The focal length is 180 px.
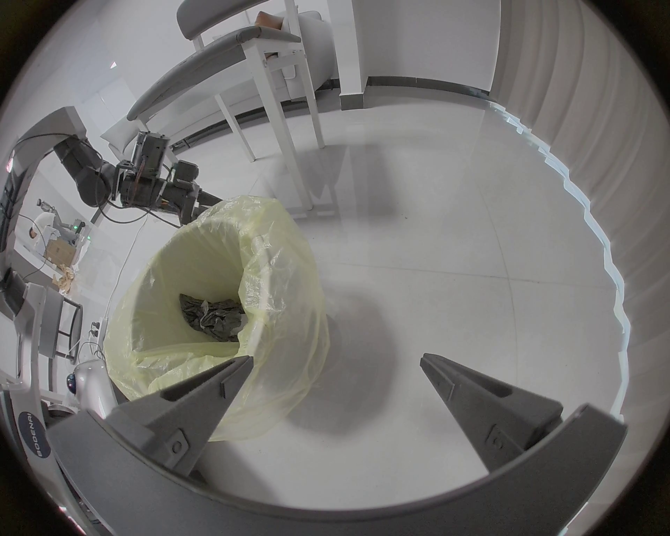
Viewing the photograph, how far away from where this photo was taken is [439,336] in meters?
0.31

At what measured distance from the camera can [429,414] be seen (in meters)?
0.25

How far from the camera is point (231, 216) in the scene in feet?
0.61

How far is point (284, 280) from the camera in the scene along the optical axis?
0.15 meters

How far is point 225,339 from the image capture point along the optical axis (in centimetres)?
26.2

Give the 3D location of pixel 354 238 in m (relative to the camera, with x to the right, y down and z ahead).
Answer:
(0.047, -0.074, 0.439)

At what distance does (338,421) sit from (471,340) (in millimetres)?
299

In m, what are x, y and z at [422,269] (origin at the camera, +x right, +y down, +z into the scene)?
(0.192, 0.001, 0.377)

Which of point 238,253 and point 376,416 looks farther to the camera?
point 376,416

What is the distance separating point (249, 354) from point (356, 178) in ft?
1.88

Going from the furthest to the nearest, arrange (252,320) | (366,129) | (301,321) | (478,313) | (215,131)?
(215,131), (366,129), (478,313), (301,321), (252,320)

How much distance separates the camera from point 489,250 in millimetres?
367

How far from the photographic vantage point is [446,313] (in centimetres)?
32.7

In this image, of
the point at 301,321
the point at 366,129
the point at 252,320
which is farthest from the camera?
the point at 366,129

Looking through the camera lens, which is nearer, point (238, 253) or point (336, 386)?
point (238, 253)

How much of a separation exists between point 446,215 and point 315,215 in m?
0.36

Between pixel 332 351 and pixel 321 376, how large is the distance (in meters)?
0.05

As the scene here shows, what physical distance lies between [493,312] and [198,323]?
563 mm

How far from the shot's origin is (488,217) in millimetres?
409

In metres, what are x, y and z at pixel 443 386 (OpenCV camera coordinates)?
(0.052, 0.057, 0.069)

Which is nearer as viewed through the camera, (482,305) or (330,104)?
(482,305)

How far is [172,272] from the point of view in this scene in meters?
0.21

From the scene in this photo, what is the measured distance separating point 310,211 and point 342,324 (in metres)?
0.33
